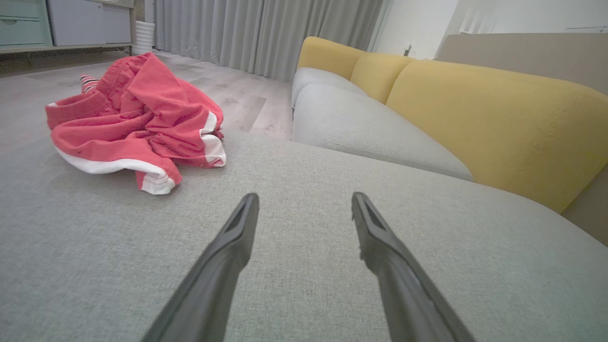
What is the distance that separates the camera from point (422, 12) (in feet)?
6.71

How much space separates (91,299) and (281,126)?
1.65m

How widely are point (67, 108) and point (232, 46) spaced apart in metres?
3.77

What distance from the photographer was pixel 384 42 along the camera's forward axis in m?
2.81

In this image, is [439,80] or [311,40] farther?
[311,40]

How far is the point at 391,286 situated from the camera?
68mm

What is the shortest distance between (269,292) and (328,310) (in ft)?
0.16

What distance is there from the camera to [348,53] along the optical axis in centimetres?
264.4

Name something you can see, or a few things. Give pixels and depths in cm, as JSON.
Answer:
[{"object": "garment", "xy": [137, 118], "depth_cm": 27.9}]

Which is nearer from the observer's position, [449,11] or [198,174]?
[198,174]

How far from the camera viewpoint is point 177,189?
0.25 meters

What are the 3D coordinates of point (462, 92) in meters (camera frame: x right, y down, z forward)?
(0.659, -0.371, 0.947)

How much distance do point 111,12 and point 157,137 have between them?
2.69 m

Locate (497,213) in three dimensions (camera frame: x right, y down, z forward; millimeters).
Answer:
(338, 56, 396)

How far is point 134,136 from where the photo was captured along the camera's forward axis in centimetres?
26.5

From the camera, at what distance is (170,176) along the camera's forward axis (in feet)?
0.78

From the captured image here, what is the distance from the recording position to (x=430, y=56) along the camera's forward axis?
70.19 inches

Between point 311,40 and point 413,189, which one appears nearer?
point 413,189
